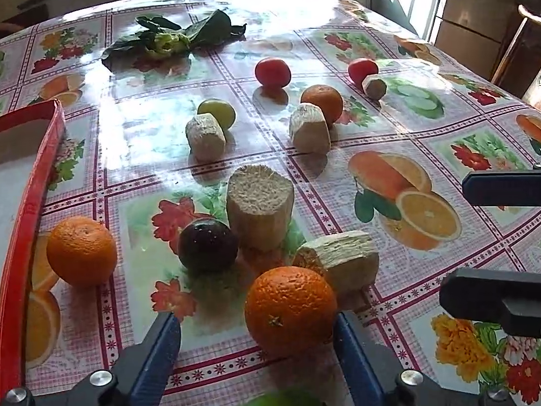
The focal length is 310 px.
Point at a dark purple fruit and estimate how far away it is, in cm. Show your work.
Location: (208, 243)
Opposite edges: (177, 246), (237, 243)
Size in the image = √((237 - 177)² + (246 - 243)²) = 60 px
True size ≈ 2.8 cm
Depth = focal length × true size / size in the image = 310 × 2.8 / 60 = 14.5 cm
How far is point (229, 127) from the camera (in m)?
0.217
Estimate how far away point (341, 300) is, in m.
0.142
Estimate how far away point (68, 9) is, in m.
0.990
